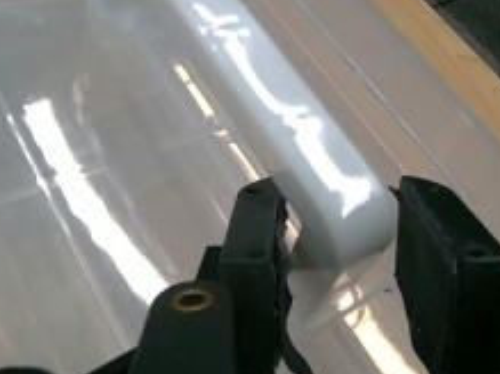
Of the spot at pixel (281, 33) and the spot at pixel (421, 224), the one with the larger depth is the spot at pixel (281, 33).
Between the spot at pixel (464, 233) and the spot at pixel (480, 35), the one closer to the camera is the spot at pixel (464, 233).
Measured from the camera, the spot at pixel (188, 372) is 2.3 in away.
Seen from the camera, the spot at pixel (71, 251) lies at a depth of 12.6 in.
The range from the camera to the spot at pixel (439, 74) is 15.9 in.
